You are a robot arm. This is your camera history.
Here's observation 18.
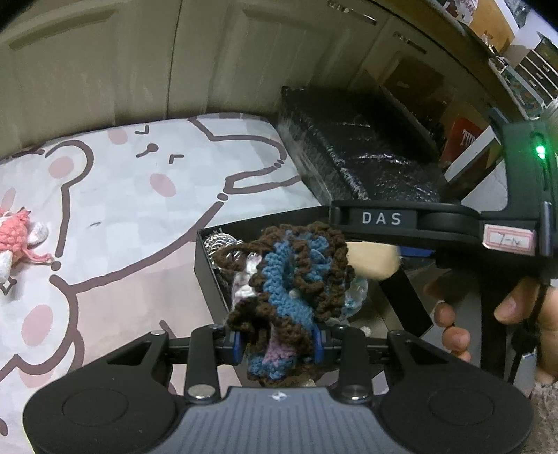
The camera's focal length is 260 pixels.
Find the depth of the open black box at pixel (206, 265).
Along the camera's viewing axis, the open black box at pixel (206, 265) is 20.3 centimetres out.
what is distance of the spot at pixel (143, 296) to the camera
The depth at the spot at pixel (143, 296) is 22.3 centimetres.
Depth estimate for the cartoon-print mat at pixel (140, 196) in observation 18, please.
The depth at the cartoon-print mat at pixel (140, 196) in observation 18 is 27.0 centimetres.
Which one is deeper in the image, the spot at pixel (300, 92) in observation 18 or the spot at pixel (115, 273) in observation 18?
Measured from the camera, the farther of the spot at pixel (115, 273) in observation 18 and the spot at pixel (300, 92) in observation 18 is the spot at pixel (300, 92) in observation 18.
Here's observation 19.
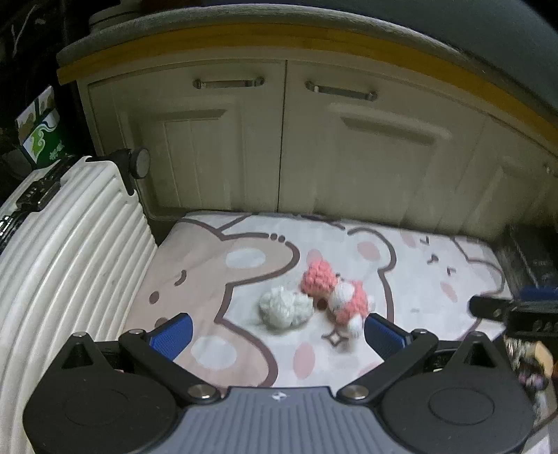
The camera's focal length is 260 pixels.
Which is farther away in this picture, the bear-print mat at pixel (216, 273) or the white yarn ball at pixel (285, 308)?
Of the bear-print mat at pixel (216, 273) and the white yarn ball at pixel (285, 308), the more distant from the viewpoint is the bear-print mat.
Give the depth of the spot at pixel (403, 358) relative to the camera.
The picture puts the spot at pixel (403, 358) at a depth of 7.4 centimetres.
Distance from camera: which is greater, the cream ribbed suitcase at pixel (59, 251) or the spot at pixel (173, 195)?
Between the cream ribbed suitcase at pixel (59, 251) and the spot at pixel (173, 195), the object deeper in the scene is the spot at pixel (173, 195).
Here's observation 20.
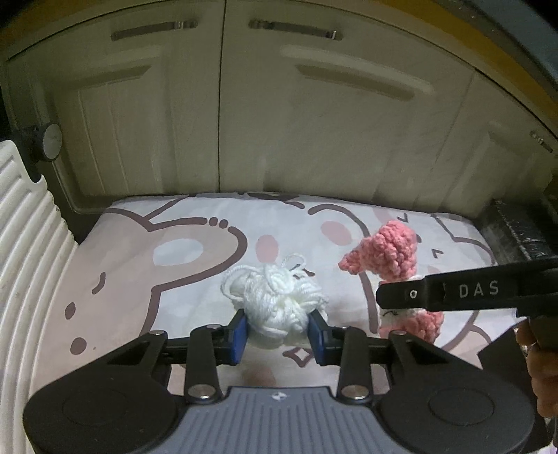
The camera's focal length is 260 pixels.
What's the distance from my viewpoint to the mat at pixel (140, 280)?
From the lens, the mat at pixel (140, 280) is about 24.0 centimetres away.
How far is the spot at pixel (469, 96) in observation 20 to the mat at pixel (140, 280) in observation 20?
Taking depth into account, the spot at pixel (469, 96) in observation 20 and the mat at pixel (140, 280) in observation 20 are 48.0 centimetres apart.
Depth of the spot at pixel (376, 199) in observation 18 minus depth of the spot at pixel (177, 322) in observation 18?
The offset in depth of the spot at pixel (376, 199) in observation 18 relative to the spot at pixel (177, 322) in observation 18 is 7.6 centimetres.
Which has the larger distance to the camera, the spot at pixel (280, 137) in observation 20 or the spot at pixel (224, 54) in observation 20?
Comparing the spot at pixel (224, 54) in observation 20 and the spot at pixel (280, 137) in observation 20, the more distant object is the spot at pixel (280, 137) in observation 20.
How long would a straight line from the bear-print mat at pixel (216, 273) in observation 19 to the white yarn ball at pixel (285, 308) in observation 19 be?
Taking depth into account, the bear-print mat at pixel (216, 273) in observation 19 and the white yarn ball at pixel (285, 308) in observation 19 are 12.2 centimetres apart.
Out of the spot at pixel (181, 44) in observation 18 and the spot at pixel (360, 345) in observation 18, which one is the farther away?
Of the spot at pixel (181, 44) in observation 18 and the spot at pixel (360, 345) in observation 18, the more distant from the viewpoint is the spot at pixel (181, 44) in observation 18.
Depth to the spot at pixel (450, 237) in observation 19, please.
The depth at the spot at pixel (450, 237) in observation 19 is 45.6 centimetres.
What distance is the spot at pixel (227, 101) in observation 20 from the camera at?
The camera is separated from the spot at pixel (227, 101) in observation 20 by 25.2 centimetres.
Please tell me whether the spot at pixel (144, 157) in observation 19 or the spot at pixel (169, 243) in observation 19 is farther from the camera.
Measured from the camera, the farther of the spot at pixel (144, 157) in observation 19 and the spot at pixel (169, 243) in observation 19 is the spot at pixel (169, 243) in observation 19.
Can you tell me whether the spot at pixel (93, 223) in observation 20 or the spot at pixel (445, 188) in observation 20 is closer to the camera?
Looking at the spot at pixel (93, 223) in observation 20 and the spot at pixel (445, 188) in observation 20, what sits nearer the lens is the spot at pixel (93, 223) in observation 20.
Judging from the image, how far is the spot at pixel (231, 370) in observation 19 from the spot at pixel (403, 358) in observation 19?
Between the spot at pixel (231, 370) in observation 19 and the spot at pixel (403, 358) in observation 19, the distance is 24.2 centimetres.
